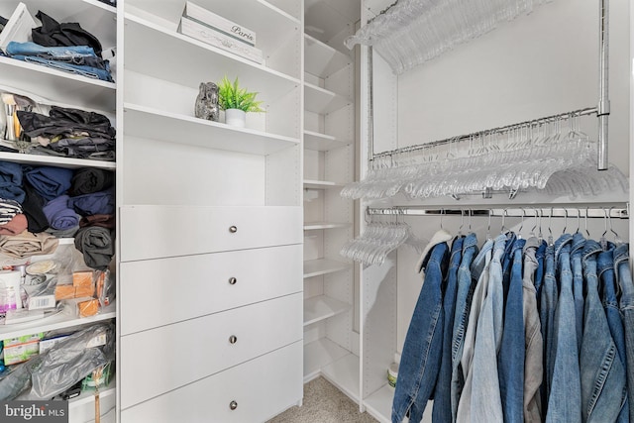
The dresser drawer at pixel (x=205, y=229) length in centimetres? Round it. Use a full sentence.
The real-world length of the dresser drawer at pixel (x=205, y=229) comes to approximately 58 centimeters.

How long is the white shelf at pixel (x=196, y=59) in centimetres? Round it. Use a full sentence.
Measured along its longest side, the white shelf at pixel (x=196, y=59) is about 64 centimeters.

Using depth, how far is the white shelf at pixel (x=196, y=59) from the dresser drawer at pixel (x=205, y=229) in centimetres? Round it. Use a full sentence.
The segment joining the white shelf at pixel (x=196, y=59) and the dresser drawer at pixel (x=205, y=229) has a length of 61 centimeters.

